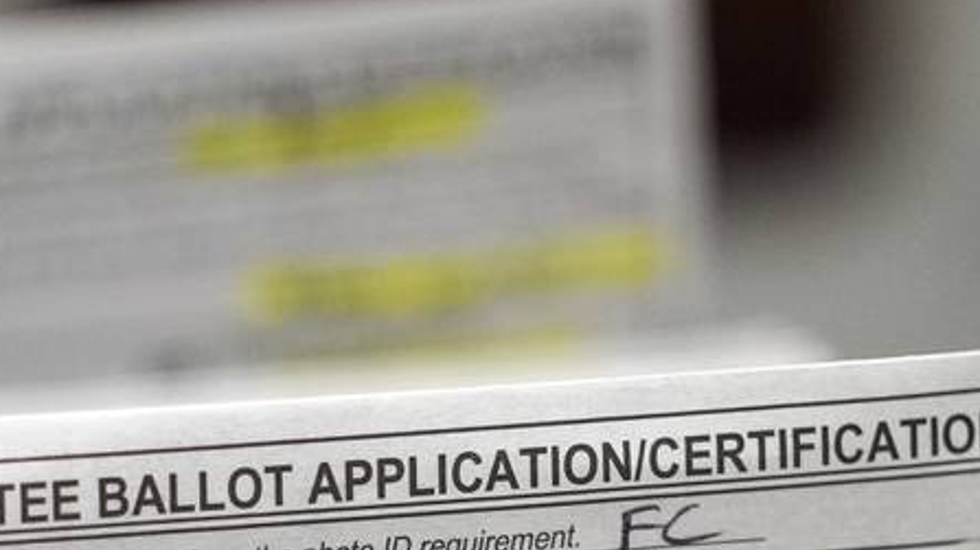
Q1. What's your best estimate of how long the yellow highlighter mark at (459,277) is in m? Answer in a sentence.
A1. It's 0.034 m long.

